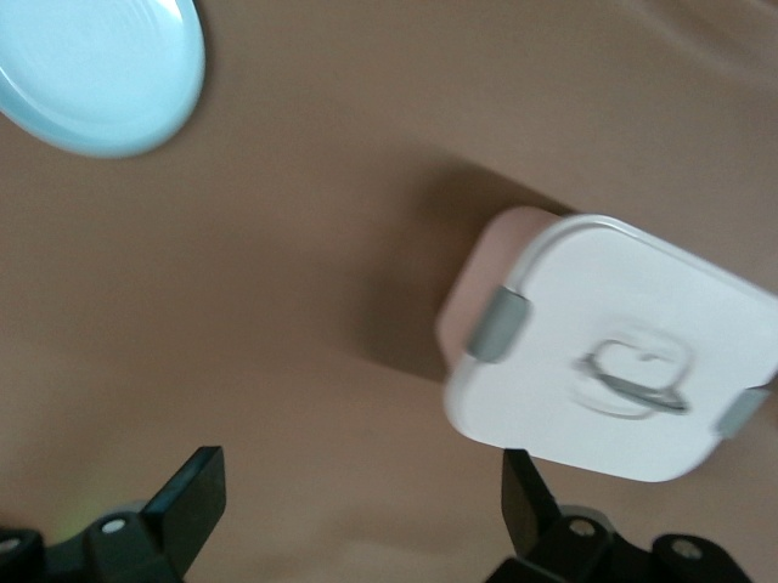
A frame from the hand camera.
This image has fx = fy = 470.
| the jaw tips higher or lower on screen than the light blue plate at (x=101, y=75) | lower |
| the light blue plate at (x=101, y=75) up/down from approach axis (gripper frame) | 0.229 meters up |
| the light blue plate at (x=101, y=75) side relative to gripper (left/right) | left |
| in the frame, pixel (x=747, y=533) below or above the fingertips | below |
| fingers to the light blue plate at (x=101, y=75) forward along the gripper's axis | 0.254 meters |
